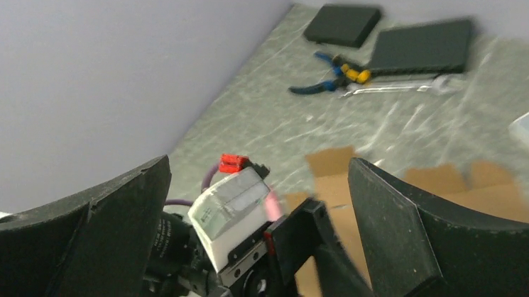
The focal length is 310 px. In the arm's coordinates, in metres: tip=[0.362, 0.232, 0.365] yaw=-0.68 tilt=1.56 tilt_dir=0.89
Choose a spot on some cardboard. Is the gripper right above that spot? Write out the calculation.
Cardboard: at (486, 192)
Going straight down, the gripper lands at: (415, 292)
Offset right in the image ≈ 0.117 m
Offset up in the image ≈ 0.101 m
Image right, in the arm's axes = (cos(yaw), sin(yaw)) = (cos(-0.68), sin(-0.68)) = (0.778, -0.629)
Image up, in the arm's axes = (-sin(yaw), cos(yaw)) = (0.629, 0.778)
Move = offset right · image right + offset up · image up = 0.117 · (0.778, -0.629) + 0.101 · (0.629, 0.778) = (0.155, 0.005) m
Goal = tip + move = (0.362, 0.232) + (0.155, 0.005) = (0.517, 0.237) m
Distance to move = √(0.155² + 0.005²) = 0.155 m
Lined up (within 0.02 m)? 0.155 ≥ 0.02, so no
